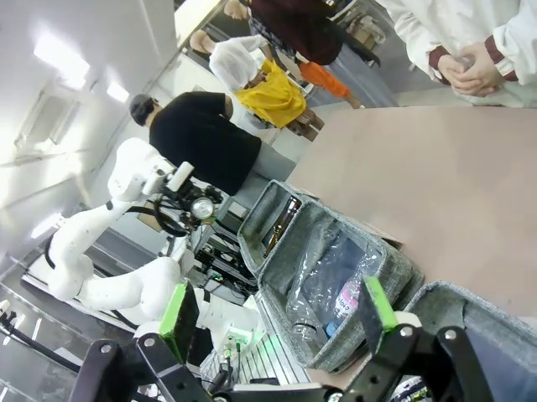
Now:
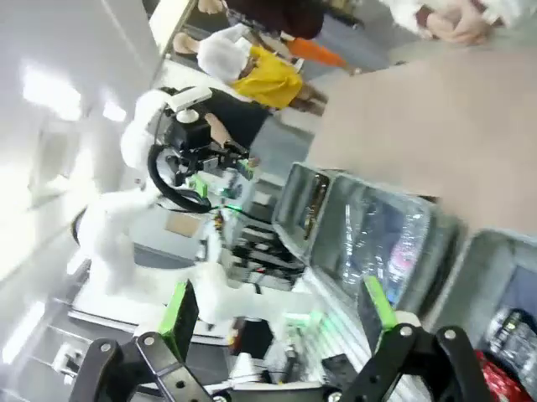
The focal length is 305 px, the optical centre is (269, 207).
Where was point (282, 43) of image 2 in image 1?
[295, 64]
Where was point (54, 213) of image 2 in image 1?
[34, 174]
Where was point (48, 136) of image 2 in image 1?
[47, 97]
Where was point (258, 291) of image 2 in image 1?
[207, 299]
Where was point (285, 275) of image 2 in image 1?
[242, 290]
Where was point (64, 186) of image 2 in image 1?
[50, 150]
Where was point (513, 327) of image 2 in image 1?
hidden
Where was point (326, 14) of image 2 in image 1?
[345, 44]
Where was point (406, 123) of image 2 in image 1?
[389, 164]
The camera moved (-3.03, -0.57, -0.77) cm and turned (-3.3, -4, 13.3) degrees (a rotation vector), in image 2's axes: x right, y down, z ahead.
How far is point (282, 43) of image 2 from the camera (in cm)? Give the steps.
Match in image 1: (295, 64)
Lens distortion: too large to triangulate
Estimated depth ~ 230.3 cm
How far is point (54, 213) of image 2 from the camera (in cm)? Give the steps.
Match in image 1: (34, 174)
Lens distortion: too large to triangulate
Estimated depth ~ 268.8 cm
